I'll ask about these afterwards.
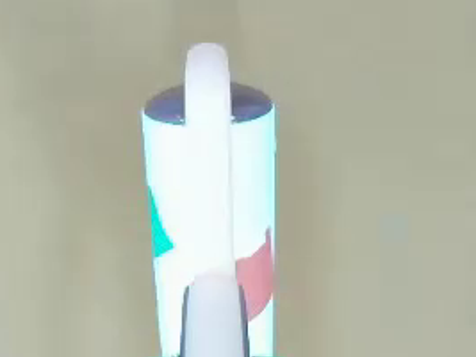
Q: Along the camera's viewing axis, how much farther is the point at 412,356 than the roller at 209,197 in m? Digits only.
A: 0.302
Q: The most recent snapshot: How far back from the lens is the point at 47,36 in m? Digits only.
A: 0.399
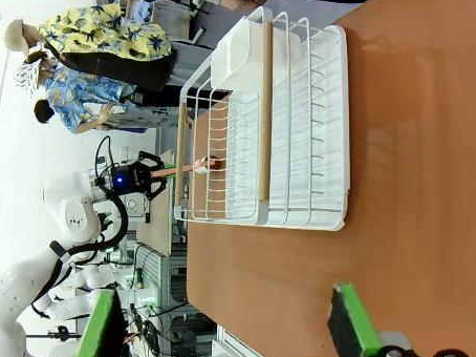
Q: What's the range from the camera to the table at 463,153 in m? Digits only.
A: 0.361
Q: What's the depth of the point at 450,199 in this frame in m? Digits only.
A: 0.375
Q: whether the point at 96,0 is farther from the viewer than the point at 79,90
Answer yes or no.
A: yes
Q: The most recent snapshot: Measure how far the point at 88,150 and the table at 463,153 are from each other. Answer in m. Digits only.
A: 3.659
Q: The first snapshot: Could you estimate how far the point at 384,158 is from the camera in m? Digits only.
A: 0.428
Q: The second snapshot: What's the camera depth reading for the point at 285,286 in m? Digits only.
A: 0.690
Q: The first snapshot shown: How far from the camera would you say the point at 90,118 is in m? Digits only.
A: 0.414
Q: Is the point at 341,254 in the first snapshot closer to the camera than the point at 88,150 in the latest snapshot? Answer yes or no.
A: yes
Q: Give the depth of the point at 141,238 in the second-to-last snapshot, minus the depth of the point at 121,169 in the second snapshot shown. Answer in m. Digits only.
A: -0.459
